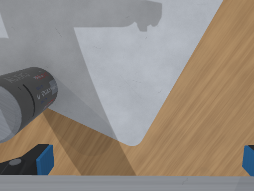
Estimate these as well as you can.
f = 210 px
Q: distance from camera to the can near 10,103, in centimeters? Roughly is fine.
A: That's 21 cm.
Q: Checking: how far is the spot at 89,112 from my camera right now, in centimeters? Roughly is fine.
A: It's about 34 cm away.
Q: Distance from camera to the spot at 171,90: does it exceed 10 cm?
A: yes
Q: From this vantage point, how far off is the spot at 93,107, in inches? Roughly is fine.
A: The camera is 13 in from the spot at 93,107.
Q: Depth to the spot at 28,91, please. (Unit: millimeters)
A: It's roughly 241 mm from the lens.
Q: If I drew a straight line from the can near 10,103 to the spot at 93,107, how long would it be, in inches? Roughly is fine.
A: That's roughly 6 in.
